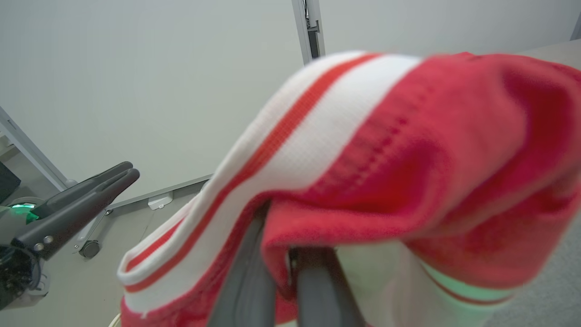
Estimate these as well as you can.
Estimate the distance from the camera to the point at column 146, row 62.
Options: 65.4 cm | 279.3 cm | 135.2 cm
Answer: 65.4 cm
Quick sanity check: the point at column 81, row 29 more than 100 cm out from the camera?
Options: No | Yes
Answer: No
need distance the point at column 81, row 29 to the point at column 61, row 80
Options: 17.3 cm | 9.4 cm
Answer: 17.3 cm
distance camera the point at column 61, row 80
Options: 131.3 cm | 63.4 cm
Answer: 63.4 cm
Given 200 cm, is the point at column 175, row 59 nearer the camera than that?
Options: No | Yes
Answer: Yes
Camera-to-point at column 218, row 51 range?
Options: 39.2 cm | 67.3 cm
Answer: 67.3 cm
Could you estimate how far the point at column 154, row 35 is from the camera?
Options: 41.1 cm | 62.0 cm
Answer: 62.0 cm
How far off is the point at column 170, row 20 from whoever took this picture?
Options: 39.3 cm | 93.9 cm | 60.8 cm | 25.4 cm
Answer: 60.8 cm
